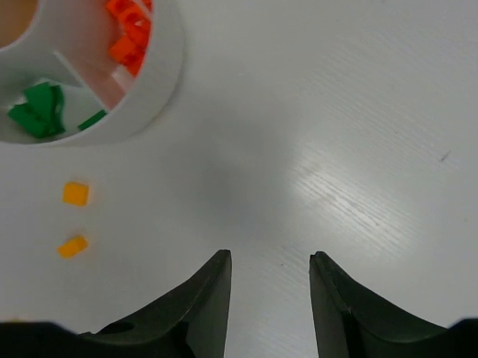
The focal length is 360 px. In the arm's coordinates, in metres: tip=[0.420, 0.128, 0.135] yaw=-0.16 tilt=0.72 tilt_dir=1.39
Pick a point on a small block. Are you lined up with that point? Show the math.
Small block: at (76, 192)
Going straight down, the gripper lands at: (267, 206)
Gap right in the picture: about -0.152 m
Gap up in the picture: about 0.013 m
Picture right, in the arm's axes = (cos(yaw), sin(yaw)) = (cos(-0.16), sin(-0.16)) = (0.987, -0.159)
Picture up, in the arm's axes = (-sin(yaw), cos(yaw)) = (0.159, 0.987)
Move = gap right * picture right + gap up * picture up = -0.152 * (0.987, -0.159) + 0.013 * (0.159, 0.987) = (-0.148, 0.037) m
Goal = tip + move = (0.420, 0.128) + (-0.148, 0.037) = (0.272, 0.165) m
Distance to move = sqrt((-0.148)^2 + 0.037^2) = 0.153 m
Lined up (within 0.02 m)? 0.153 >= 0.02, so no
